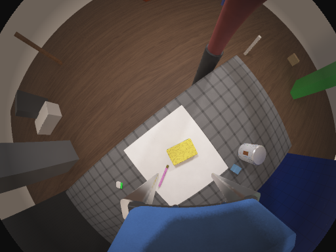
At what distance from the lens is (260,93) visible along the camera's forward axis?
1.459 ft

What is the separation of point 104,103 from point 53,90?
1.351 meters

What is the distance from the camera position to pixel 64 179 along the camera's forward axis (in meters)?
1.275

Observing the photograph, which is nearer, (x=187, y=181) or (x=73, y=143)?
(x=187, y=181)

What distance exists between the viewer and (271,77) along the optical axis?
1212 mm

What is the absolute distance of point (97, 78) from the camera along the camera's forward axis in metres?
1.322

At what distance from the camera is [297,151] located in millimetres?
1122

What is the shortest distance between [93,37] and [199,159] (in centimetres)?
238.7

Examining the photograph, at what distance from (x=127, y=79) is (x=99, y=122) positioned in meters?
0.614

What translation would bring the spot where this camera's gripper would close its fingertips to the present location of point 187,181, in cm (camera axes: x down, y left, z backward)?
(15.3, -5.3, -28.4)

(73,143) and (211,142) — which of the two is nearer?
(211,142)

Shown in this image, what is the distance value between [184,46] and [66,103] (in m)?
1.885

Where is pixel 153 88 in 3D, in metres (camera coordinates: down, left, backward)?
(-0.419, 0.164, -1.274)

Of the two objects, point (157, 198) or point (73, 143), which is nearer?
point (157, 198)

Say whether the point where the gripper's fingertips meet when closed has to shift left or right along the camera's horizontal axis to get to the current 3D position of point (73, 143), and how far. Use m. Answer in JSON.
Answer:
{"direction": "left", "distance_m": 1.355}

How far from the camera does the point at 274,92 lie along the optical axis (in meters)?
1.200

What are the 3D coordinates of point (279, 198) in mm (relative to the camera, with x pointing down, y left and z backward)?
(352, -541, -318)

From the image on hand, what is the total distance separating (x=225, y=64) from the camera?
0.460 m

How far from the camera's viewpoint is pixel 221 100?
0.452m

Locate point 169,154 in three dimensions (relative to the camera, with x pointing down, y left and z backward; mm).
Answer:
(101, -6, -424)

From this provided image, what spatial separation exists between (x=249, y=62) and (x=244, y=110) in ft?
4.588

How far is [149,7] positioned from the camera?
1.376 meters

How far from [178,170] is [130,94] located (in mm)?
1105

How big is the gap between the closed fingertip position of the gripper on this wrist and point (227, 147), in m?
0.361
